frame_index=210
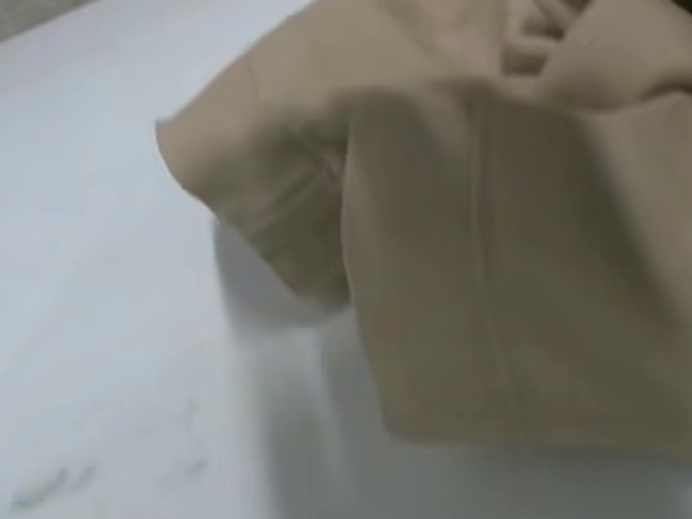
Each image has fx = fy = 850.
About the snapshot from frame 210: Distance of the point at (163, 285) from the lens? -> Its depth is about 337 mm.
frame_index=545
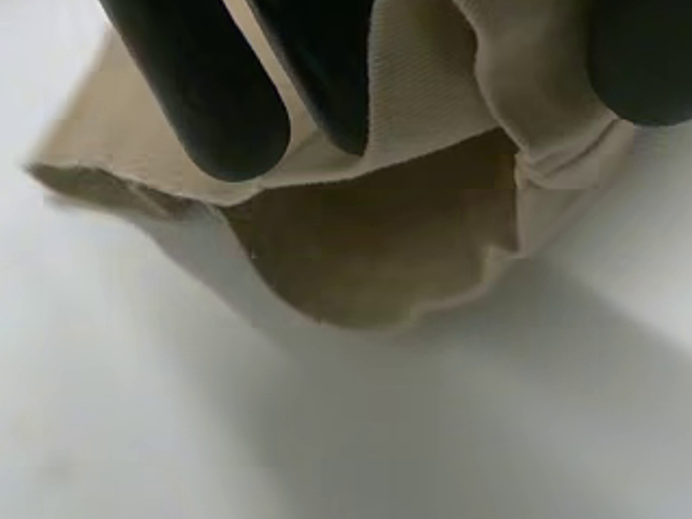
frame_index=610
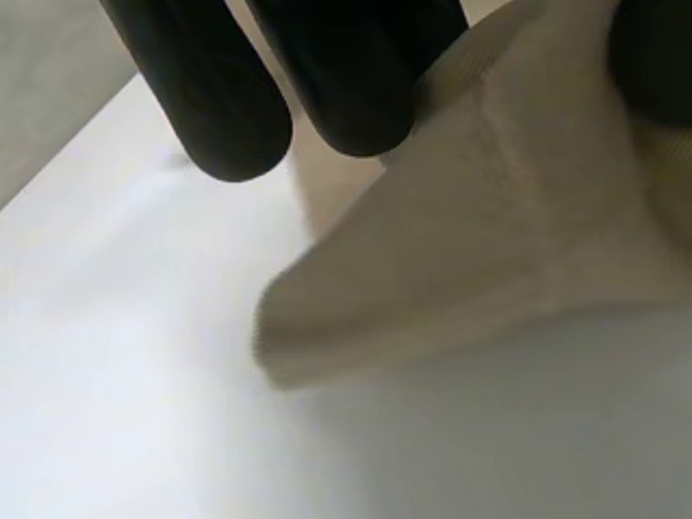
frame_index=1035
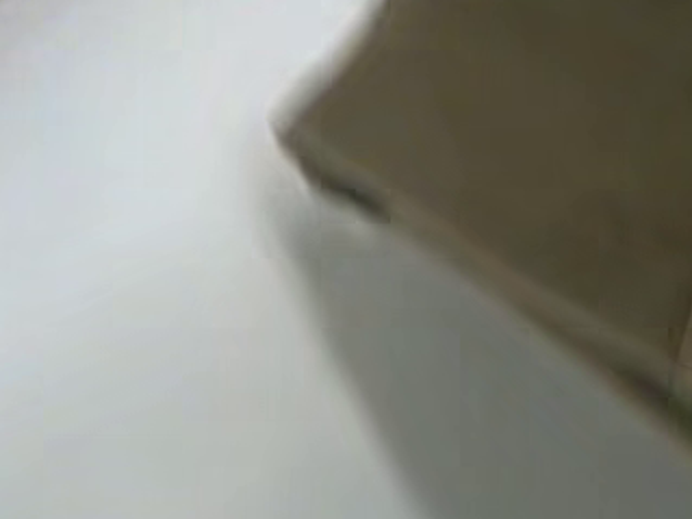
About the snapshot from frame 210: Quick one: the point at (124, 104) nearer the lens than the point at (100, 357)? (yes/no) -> No
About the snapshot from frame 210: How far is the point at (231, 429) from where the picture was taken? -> 262 mm or so.
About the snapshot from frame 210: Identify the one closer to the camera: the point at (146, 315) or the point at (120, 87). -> Pretty sure it's the point at (146, 315).
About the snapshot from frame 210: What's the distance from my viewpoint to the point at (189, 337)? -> The point at (189, 337) sits about 304 mm away.
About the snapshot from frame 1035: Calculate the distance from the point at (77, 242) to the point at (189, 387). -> They're about 103 mm apart.
